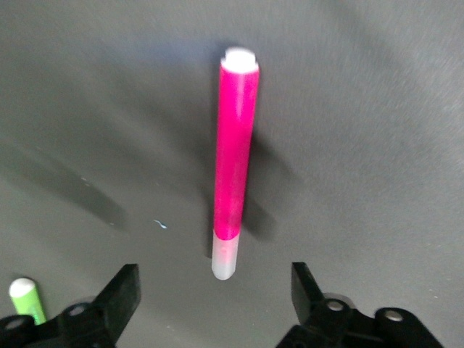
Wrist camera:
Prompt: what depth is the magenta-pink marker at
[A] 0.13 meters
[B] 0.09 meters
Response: A

